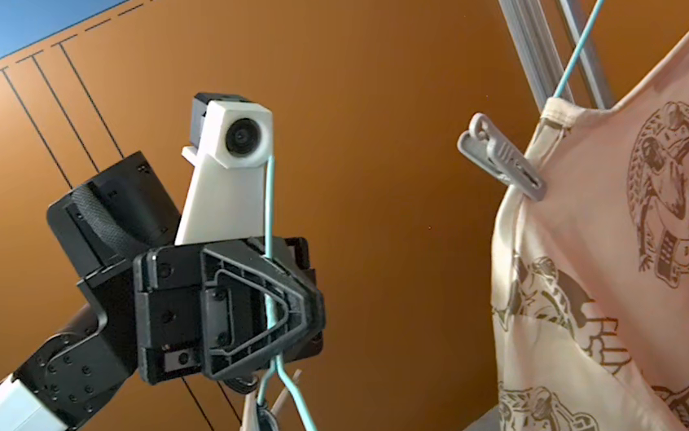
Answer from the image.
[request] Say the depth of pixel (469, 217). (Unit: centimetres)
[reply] About 89.0 centimetres
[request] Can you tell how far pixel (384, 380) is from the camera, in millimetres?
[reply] About 893 millimetres
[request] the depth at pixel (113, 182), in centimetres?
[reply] About 35.4 centimetres
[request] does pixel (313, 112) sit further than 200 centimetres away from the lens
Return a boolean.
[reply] False
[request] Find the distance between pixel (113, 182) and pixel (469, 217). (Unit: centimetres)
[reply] About 64.1 centimetres
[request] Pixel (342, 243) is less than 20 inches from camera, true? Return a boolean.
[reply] False
